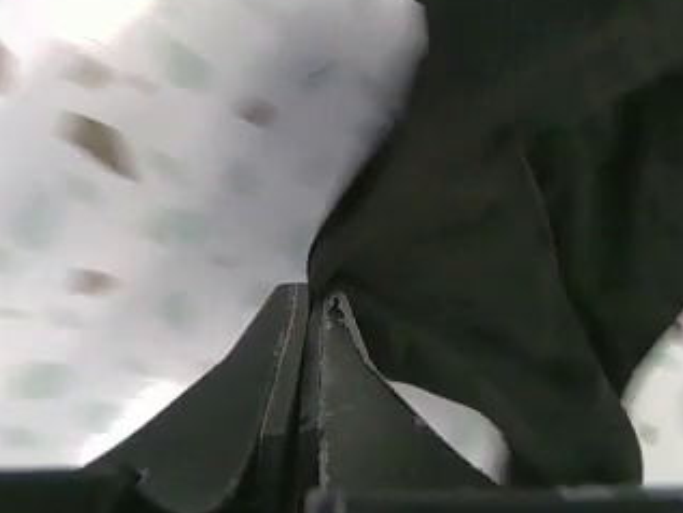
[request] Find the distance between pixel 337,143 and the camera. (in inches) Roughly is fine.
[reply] ~12 in
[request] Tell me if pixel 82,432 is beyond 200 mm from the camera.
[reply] Yes
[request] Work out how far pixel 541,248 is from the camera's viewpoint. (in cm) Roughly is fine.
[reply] ~31 cm
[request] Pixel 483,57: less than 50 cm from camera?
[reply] Yes
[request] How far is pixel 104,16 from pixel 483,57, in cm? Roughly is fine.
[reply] ~13 cm
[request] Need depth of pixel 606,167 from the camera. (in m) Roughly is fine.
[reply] ~0.32 m
